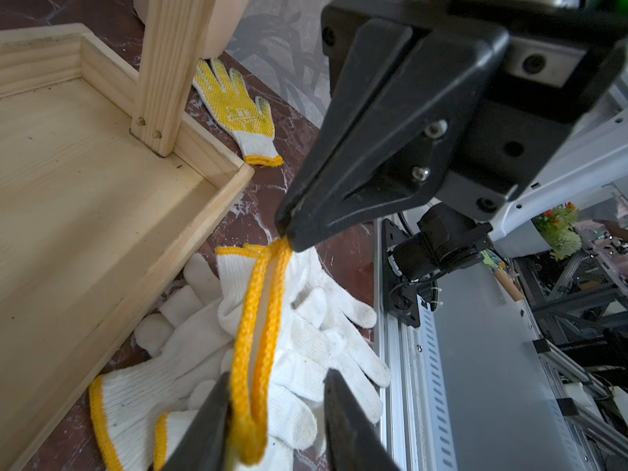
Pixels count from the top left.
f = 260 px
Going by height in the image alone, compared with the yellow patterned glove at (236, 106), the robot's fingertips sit lower.
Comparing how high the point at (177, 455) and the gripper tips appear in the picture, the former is lower.
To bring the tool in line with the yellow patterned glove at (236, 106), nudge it left.
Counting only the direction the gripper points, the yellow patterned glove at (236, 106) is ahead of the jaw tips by 43 cm.
